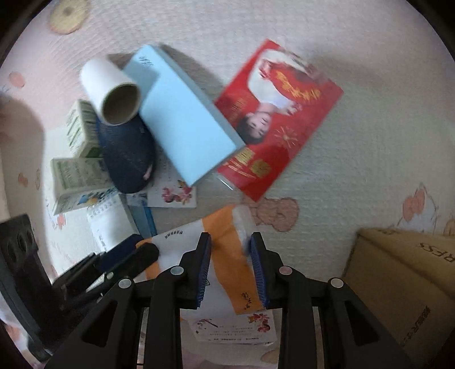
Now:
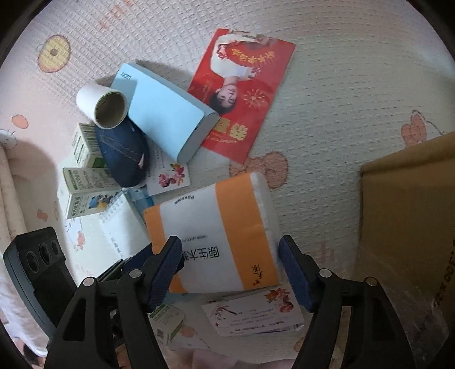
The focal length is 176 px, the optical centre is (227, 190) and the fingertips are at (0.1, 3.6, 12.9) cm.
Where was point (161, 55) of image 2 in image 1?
[193, 47]
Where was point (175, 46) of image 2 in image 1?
[212, 43]
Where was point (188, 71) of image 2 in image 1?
[219, 76]
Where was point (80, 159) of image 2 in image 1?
[74, 143]
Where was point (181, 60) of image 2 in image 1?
[215, 60]
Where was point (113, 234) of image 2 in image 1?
[102, 231]
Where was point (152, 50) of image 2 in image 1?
[183, 38]
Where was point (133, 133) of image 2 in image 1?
[142, 135]
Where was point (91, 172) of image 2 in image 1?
[83, 164]
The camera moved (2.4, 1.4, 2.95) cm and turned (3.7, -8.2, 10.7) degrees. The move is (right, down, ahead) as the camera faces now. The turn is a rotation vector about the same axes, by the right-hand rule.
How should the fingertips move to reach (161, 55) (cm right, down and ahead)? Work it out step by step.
In image 1: (193, 47)
Lens distortion: too large to triangulate
Estimated depth: about 16.3 cm
Right of the camera: about -8.5 cm
Down from the camera: about -17.4 cm
Offset = (right, down, depth) - fingertips = (-8.5, -17.4, 16.3) - (0.1, 3.6, 12.9) = (-8.6, -21.0, 3.4) cm
Is that point where the fingertips would close? no
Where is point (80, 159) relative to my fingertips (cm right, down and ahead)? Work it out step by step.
In image 1: (74, 143)
Lens distortion: too large to triangulate
Estimated depth: about 17.0 cm
Right of the camera: about -19.6 cm
Down from the camera: about -4.2 cm
Offset = (right, down, depth) - fingertips = (-19.6, -4.2, 17.0) - (0.1, 3.6, 12.9) = (-19.7, -7.8, 4.1) cm
Is that point where the fingertips would close? no
